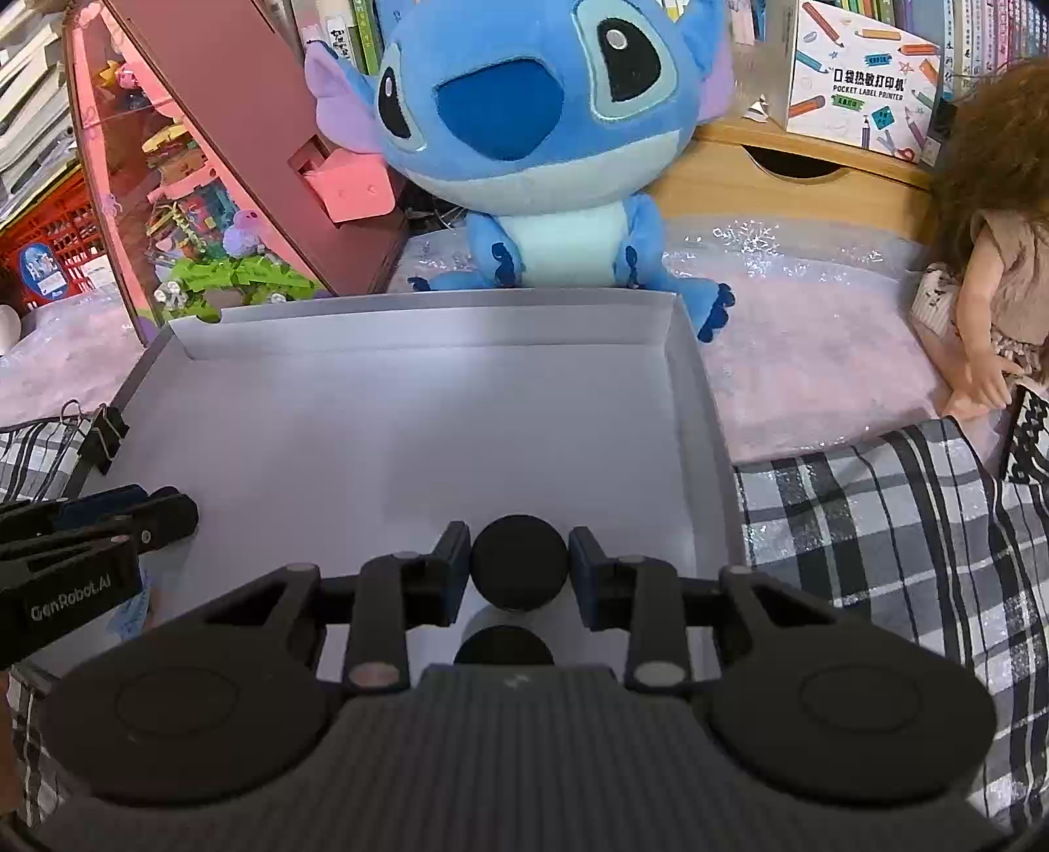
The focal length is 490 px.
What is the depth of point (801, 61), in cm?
20.0
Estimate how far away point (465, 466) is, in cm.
20.0
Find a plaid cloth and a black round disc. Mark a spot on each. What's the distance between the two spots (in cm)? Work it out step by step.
Plaid cloth: pixel (897, 527), depth ≈ 15.1 cm
Black round disc: pixel (518, 557), depth ≈ 15.9 cm
Offset across the image ≈ 15.4 cm
Depth offset = 15.9 − 15.1 = 0.8 cm
Distance = √(offset across the image² + depth offset²) = √(15.4² + 0.8²) = 15.4 cm
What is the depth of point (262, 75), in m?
0.188
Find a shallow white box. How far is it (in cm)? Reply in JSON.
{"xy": [329, 433], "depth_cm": 21.6}
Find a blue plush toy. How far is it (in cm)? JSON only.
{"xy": [533, 113], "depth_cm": 15.2}
